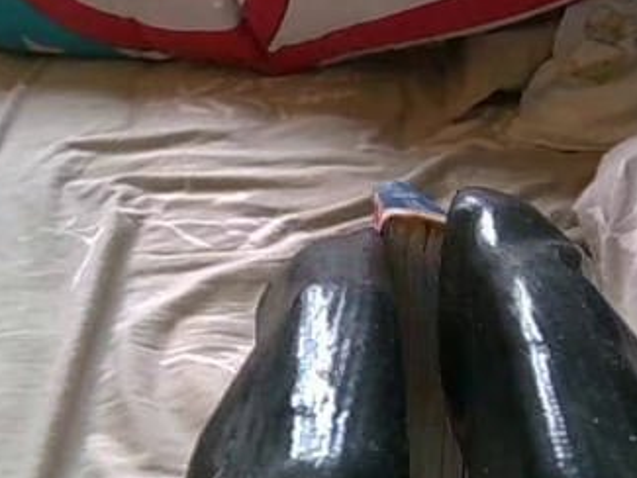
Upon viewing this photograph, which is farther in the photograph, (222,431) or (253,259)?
(253,259)

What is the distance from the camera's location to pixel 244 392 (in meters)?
0.07

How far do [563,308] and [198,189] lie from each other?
2.276 ft

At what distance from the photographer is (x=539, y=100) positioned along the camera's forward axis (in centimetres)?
74.5

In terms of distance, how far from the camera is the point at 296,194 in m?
0.72

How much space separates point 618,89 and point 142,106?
49.3 centimetres

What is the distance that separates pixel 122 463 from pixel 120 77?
0.53 m

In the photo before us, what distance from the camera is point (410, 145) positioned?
763mm

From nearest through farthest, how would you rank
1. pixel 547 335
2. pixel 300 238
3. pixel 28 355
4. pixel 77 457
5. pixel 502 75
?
1. pixel 547 335
2. pixel 77 457
3. pixel 28 355
4. pixel 300 238
5. pixel 502 75

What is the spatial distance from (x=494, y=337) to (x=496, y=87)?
2.405 ft

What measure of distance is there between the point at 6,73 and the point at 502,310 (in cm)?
99.2

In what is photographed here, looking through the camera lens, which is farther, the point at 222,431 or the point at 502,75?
the point at 502,75

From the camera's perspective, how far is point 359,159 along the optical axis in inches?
29.72

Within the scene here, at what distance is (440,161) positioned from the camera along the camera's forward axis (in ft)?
2.37

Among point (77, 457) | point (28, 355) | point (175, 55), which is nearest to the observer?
point (77, 457)

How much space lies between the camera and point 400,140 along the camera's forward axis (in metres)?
0.77

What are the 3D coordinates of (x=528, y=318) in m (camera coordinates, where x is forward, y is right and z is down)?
(0.066, 0.018, 0.007)

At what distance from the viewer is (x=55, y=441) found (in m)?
0.53

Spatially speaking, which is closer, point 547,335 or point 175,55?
point 547,335

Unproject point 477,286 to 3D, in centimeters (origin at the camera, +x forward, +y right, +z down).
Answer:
(7.6, 1.6, 0.5)

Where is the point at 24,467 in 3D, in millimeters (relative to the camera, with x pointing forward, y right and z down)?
(520, -191, 149)

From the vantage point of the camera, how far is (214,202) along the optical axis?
0.73m

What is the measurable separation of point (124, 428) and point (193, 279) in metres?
0.15
